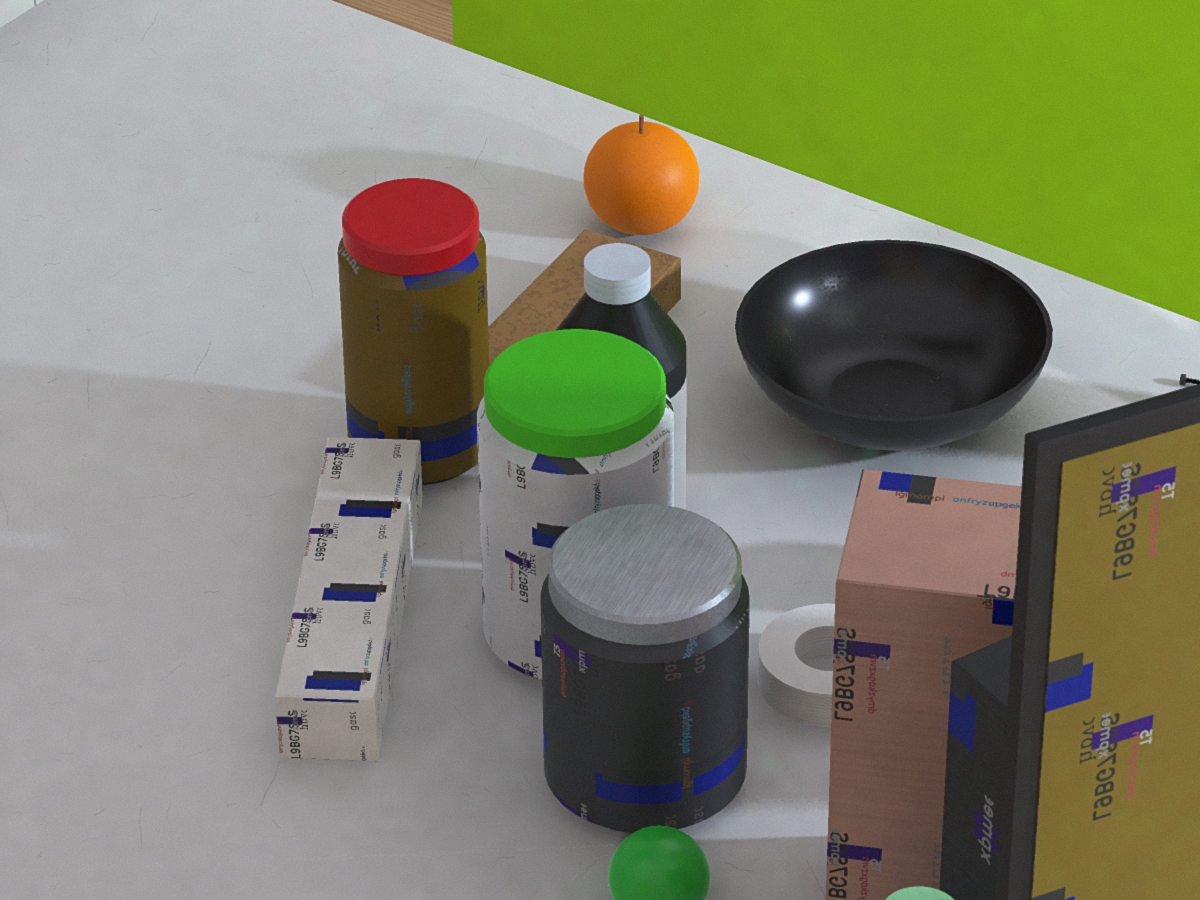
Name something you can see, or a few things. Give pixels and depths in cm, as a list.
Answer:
- box [350, 601]: 189.1 cm

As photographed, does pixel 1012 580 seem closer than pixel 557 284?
Yes

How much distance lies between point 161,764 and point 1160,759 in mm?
605

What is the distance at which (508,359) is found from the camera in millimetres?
1856

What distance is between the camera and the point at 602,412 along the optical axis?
182.3cm

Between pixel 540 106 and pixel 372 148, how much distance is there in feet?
0.322

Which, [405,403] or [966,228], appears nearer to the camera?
[405,403]

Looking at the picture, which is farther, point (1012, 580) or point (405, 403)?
point (405, 403)

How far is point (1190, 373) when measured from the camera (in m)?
2.088

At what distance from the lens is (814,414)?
1997 mm

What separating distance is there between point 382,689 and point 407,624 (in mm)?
75

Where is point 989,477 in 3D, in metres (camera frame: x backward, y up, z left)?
(-2.021, -0.013, -0.186)

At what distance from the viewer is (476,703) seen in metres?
1.890

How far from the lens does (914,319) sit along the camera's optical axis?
2104 millimetres

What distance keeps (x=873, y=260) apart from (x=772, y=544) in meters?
0.195

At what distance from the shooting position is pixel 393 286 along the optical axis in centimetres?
194.7

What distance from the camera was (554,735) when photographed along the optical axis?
1808 millimetres

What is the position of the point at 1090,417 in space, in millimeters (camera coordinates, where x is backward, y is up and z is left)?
(-1293, 10, -150)
